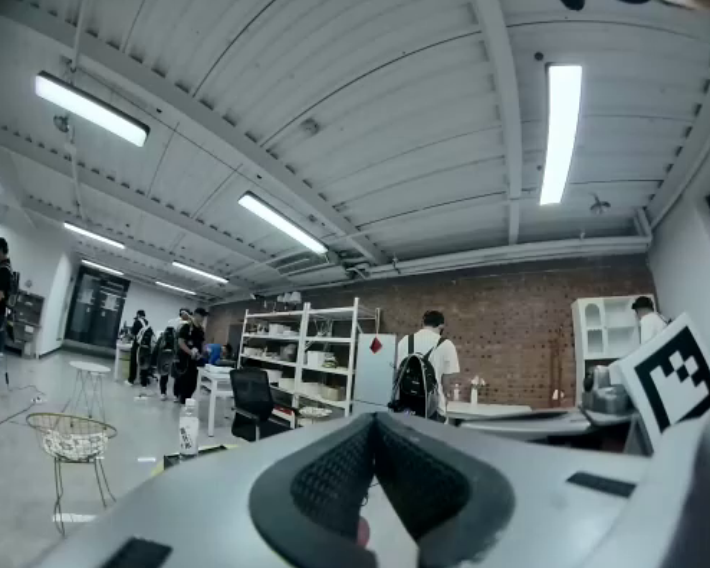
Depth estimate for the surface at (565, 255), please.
~4.13m
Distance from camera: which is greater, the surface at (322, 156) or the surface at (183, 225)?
the surface at (183, 225)
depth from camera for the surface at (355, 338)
~5.83m
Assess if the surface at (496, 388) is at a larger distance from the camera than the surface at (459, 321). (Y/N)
N
